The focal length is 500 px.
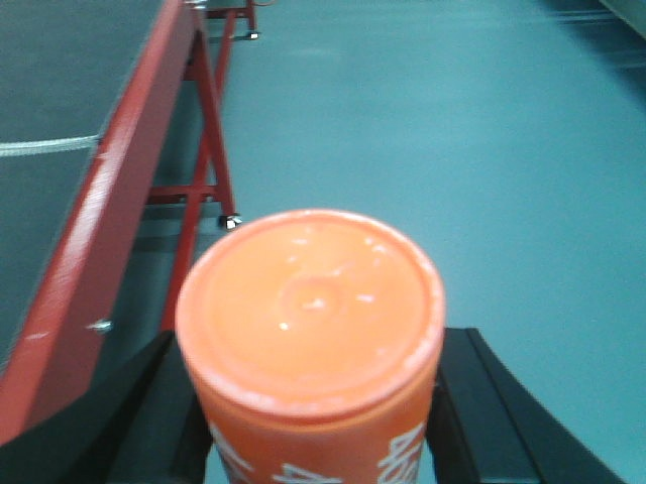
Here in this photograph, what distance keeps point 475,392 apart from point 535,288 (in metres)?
1.446

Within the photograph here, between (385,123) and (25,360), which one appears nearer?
(25,360)

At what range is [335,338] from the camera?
0.092m

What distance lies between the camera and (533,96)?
2075mm

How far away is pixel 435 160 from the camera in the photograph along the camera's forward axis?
1801mm

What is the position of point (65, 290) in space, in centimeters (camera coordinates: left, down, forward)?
(23.6, 6.9, 48.2)

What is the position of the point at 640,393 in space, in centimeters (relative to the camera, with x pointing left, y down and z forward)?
(-79.5, 42.2, 120.9)

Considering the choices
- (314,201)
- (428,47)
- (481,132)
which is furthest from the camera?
(428,47)

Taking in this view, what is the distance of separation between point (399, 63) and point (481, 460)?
7.741ft

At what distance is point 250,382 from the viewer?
86 millimetres

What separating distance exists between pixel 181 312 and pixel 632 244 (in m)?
1.734

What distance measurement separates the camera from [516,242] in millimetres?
1526

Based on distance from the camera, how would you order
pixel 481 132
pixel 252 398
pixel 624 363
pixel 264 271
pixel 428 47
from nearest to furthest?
pixel 252 398
pixel 264 271
pixel 624 363
pixel 481 132
pixel 428 47

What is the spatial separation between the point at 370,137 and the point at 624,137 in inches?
37.06

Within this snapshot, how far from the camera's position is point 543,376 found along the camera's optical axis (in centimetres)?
123.9

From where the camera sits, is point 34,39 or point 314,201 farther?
point 314,201

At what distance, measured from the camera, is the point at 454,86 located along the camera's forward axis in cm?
214.0

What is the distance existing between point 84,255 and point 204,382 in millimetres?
475

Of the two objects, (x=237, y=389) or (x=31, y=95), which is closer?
(x=237, y=389)

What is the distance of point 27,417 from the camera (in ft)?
1.316

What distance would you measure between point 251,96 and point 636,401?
1.684 meters

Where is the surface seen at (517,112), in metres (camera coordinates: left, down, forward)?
(-0.821, -0.429, 2.001)

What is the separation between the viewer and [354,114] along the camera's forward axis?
2.009 m
